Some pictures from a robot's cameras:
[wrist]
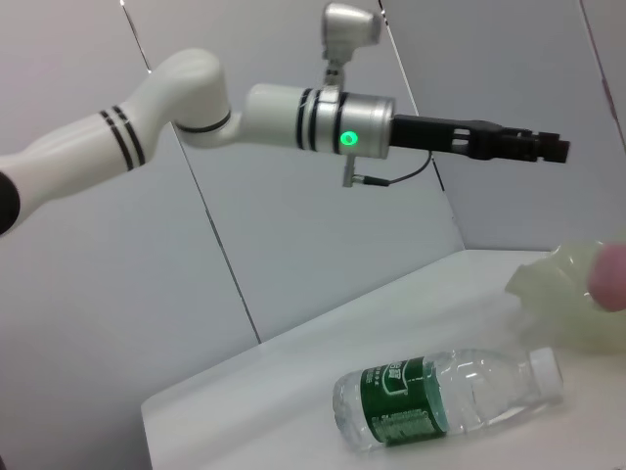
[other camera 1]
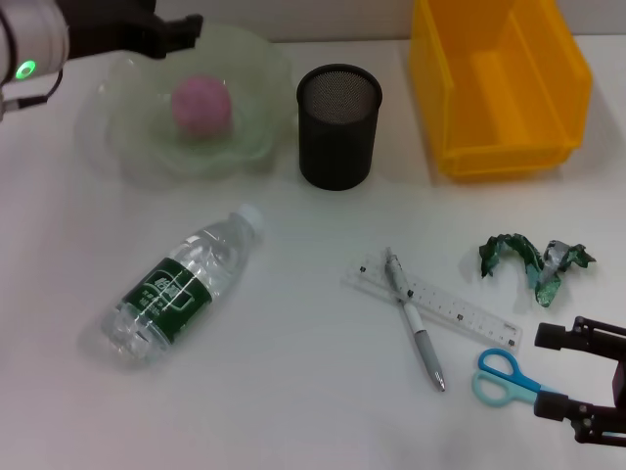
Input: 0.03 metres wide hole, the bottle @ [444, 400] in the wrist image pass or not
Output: no
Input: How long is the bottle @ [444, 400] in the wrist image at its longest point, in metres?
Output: Somewhere around 0.183 metres.
